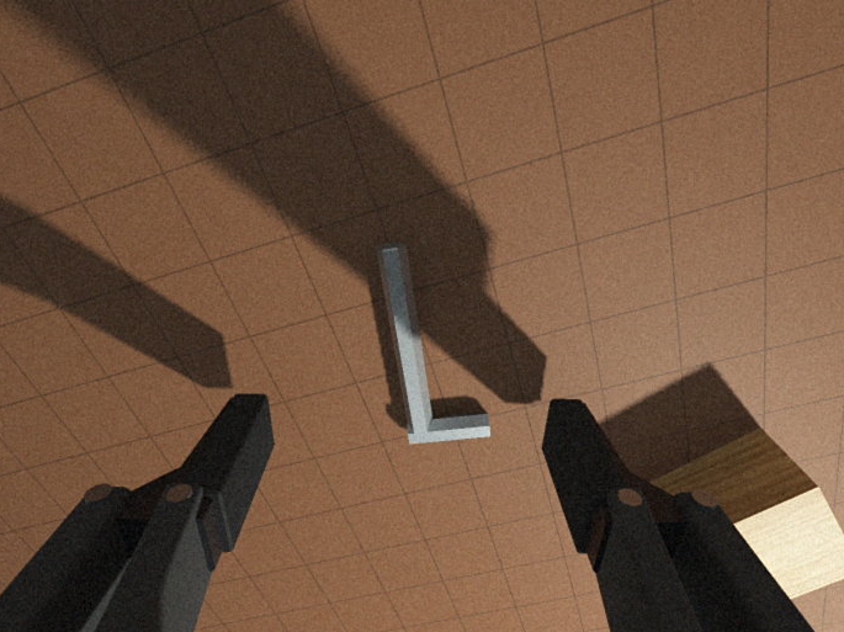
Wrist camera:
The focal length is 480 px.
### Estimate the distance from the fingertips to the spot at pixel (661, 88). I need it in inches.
3.9

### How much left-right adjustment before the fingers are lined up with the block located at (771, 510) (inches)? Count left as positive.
-3.7

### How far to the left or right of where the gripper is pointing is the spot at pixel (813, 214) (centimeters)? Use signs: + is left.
-9.8

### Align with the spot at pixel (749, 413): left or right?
right

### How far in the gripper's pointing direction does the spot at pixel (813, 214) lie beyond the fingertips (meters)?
0.009

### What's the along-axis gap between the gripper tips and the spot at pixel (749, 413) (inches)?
0.3

